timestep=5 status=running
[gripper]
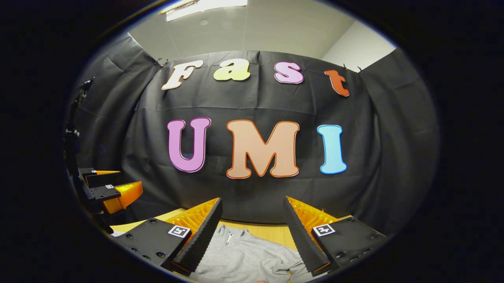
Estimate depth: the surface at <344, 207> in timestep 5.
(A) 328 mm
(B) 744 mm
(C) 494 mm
C
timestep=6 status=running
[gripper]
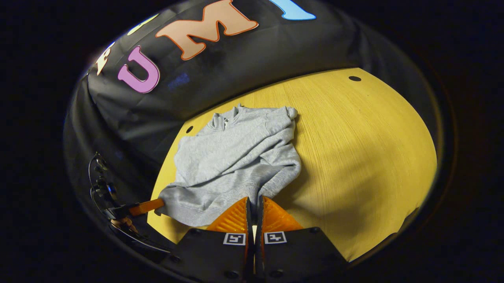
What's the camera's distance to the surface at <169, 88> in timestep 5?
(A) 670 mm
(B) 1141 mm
A
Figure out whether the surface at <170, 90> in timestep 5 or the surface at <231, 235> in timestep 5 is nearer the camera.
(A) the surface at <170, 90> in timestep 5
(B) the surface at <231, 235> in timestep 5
B
